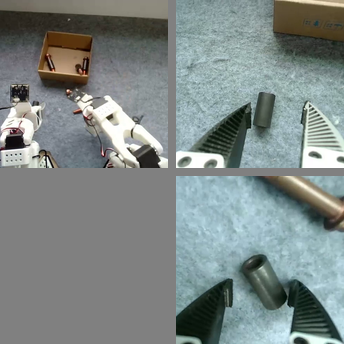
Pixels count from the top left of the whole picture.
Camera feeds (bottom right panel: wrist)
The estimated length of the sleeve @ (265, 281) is 3.8cm.
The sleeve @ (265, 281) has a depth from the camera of 10.8cm.
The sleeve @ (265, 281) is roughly 1.7cm across.
